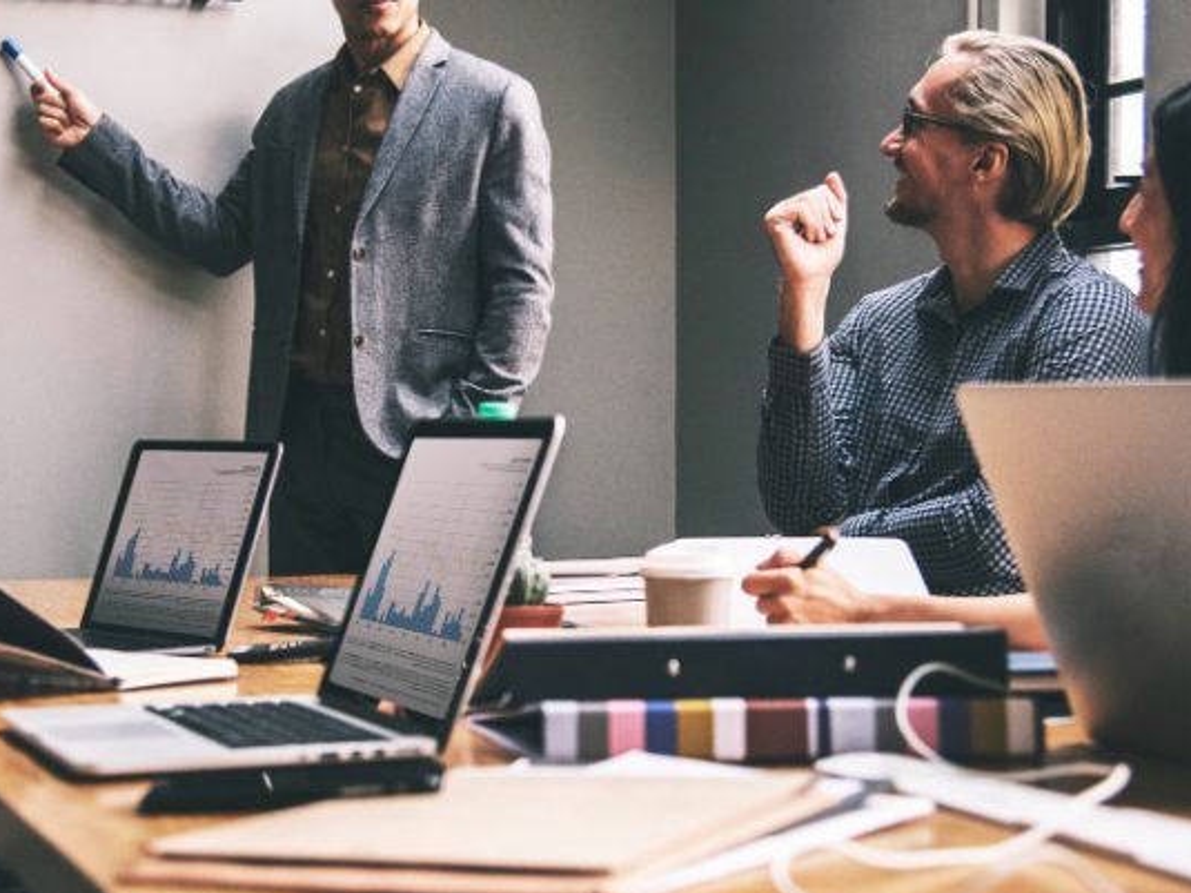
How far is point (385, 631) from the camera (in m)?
1.201
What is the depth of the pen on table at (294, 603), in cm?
186.1
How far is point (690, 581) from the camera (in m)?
1.462
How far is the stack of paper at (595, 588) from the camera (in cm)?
183.4
